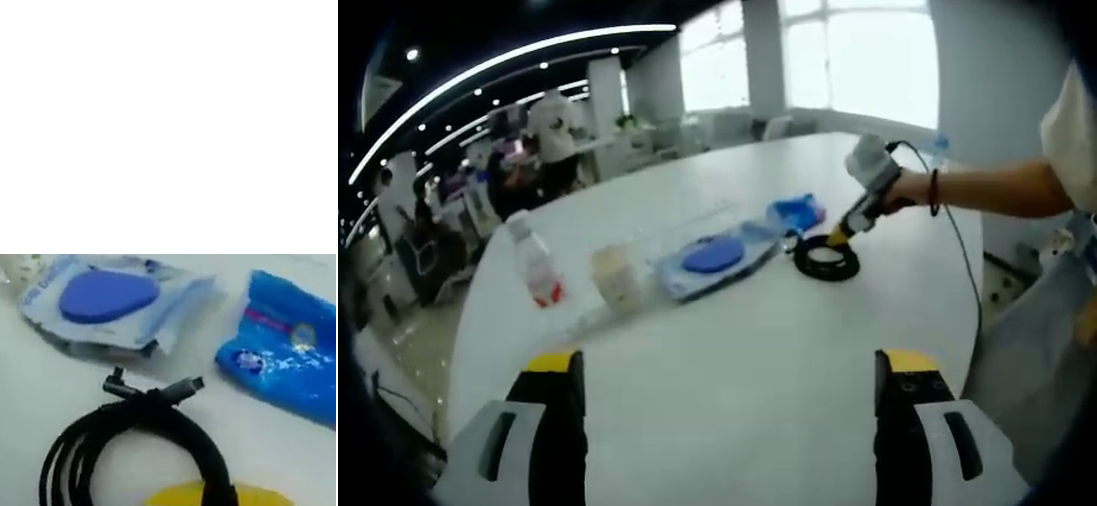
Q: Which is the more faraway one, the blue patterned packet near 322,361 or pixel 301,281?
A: pixel 301,281
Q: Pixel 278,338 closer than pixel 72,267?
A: Yes
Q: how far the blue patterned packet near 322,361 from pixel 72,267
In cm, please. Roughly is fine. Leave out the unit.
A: 28
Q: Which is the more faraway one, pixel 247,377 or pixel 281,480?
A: pixel 247,377
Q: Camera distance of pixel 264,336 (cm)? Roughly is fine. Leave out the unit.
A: 15
